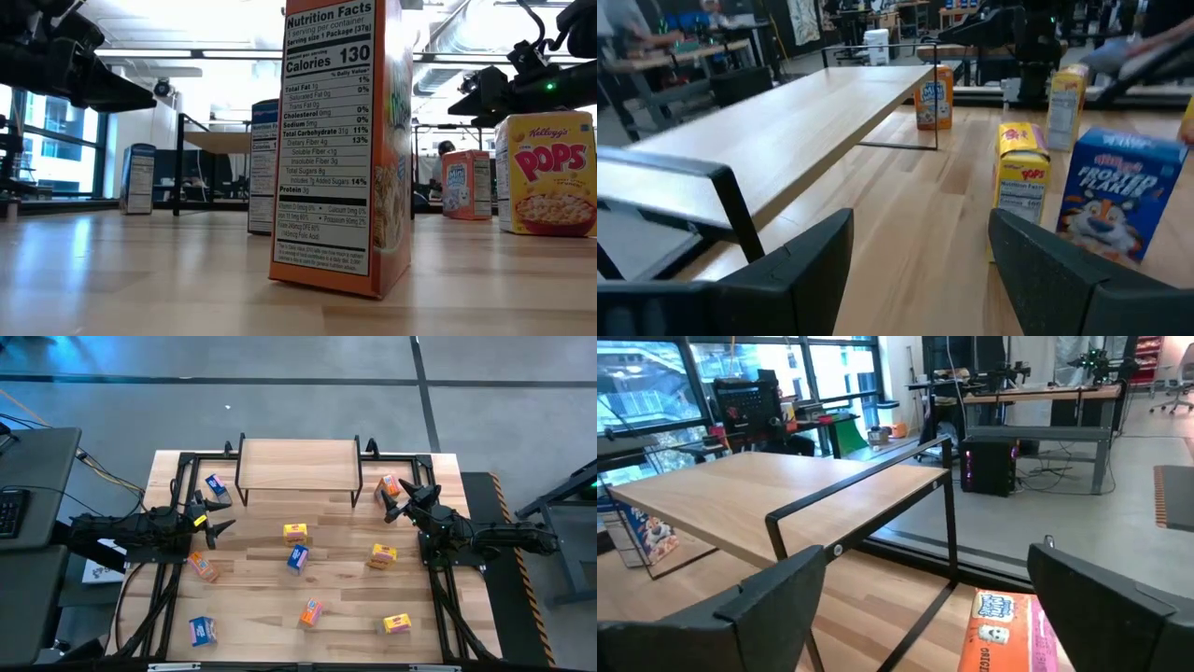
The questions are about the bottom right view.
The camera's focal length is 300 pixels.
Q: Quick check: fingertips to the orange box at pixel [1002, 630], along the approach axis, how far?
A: 0.018 meters
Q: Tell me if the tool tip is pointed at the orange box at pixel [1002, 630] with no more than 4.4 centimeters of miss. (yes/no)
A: no
